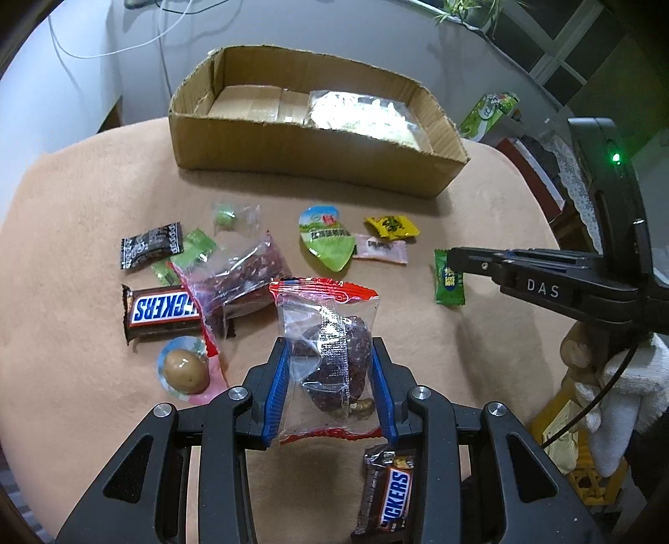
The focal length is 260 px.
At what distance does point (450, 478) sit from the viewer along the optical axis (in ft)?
0.135

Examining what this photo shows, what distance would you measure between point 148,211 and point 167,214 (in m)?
0.019

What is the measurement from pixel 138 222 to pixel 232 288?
11.1cm

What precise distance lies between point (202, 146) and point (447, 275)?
0.213 meters

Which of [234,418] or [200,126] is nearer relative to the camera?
[234,418]

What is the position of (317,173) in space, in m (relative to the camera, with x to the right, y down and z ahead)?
(-0.010, -0.087, 0.202)

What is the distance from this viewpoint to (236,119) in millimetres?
136

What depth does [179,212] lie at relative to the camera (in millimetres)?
167

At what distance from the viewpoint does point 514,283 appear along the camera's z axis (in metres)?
0.099

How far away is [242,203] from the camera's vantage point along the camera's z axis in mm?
184

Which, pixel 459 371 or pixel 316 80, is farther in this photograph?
pixel 316 80

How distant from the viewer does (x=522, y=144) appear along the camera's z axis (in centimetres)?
64.1

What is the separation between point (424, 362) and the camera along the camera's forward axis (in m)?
0.175

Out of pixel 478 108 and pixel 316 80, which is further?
pixel 478 108

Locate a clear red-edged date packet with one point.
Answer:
(330, 334)

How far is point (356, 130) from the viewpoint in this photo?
0.195m

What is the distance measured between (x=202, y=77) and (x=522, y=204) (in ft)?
1.531

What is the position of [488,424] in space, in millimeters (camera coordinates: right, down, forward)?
(46, 43, 56)
